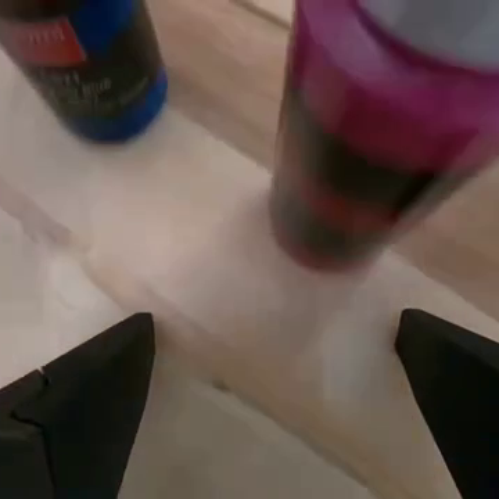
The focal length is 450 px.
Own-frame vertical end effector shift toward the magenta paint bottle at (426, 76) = Up.
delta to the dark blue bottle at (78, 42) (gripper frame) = 43 millimetres left / 63 millimetres up / 1 millimetre back.
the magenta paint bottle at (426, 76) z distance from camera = 44 millimetres.
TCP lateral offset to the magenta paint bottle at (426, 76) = 8 millimetres right.
